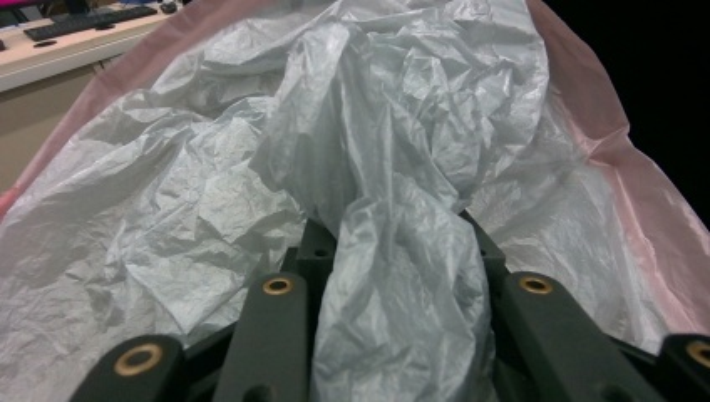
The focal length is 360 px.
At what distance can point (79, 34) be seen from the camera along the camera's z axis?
1294 millimetres

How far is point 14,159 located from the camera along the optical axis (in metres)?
1.157

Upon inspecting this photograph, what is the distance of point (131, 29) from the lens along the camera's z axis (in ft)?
4.339

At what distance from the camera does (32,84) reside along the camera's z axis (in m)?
1.130

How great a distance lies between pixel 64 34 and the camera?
4.240 feet

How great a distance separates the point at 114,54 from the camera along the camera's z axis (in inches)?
49.74

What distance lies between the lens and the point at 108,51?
124.3 cm

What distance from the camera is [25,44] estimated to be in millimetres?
1204

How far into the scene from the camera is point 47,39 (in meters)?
1.252
